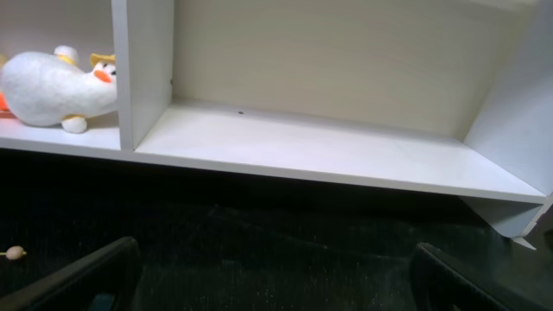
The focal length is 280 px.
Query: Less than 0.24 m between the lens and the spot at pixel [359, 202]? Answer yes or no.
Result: no
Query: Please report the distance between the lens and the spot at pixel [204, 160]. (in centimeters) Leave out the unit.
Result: 30.2
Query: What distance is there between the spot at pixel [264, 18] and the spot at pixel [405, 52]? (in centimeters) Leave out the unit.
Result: 24.1
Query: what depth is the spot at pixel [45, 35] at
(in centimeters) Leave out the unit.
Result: 40.1
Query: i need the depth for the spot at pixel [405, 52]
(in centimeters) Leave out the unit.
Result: 47.2
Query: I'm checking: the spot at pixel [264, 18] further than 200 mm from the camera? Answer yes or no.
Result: yes
